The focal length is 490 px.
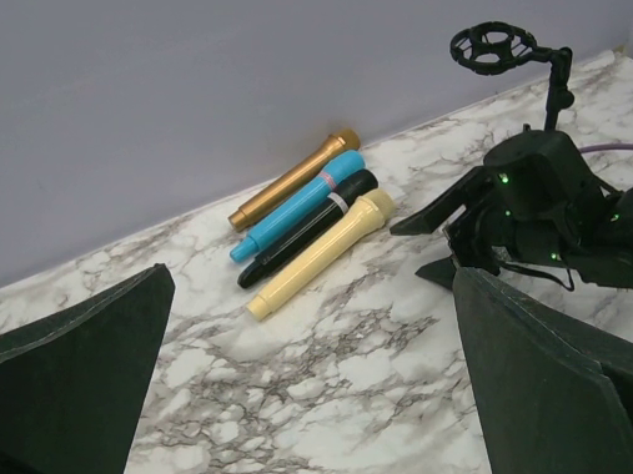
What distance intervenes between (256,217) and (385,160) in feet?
0.72

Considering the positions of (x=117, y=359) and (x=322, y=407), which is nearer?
(x=117, y=359)

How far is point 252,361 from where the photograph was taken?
0.56 meters

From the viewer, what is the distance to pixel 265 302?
582 mm

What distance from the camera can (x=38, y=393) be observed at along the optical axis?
8.6 centimetres

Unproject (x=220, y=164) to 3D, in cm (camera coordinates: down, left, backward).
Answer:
(-10.7, 14.0, -71.9)

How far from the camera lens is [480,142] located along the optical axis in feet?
2.42

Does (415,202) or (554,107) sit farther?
(415,202)

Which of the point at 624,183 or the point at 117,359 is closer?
the point at 117,359

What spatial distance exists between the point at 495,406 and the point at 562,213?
318mm

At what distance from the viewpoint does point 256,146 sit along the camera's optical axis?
2.362ft

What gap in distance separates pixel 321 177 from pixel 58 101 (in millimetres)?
340

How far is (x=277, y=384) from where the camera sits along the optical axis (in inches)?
21.24

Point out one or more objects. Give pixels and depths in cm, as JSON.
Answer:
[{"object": "blue microphone", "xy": [301, 205], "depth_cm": 66.5}, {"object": "black microphone", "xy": [314, 228], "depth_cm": 64.1}, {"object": "gold microphone", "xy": [297, 177], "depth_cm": 70.6}]

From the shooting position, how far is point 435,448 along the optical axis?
1.529ft

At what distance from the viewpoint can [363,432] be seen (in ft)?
1.60

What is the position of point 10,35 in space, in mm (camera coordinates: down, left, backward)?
(-214, 324, -520)

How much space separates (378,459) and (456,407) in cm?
9.2
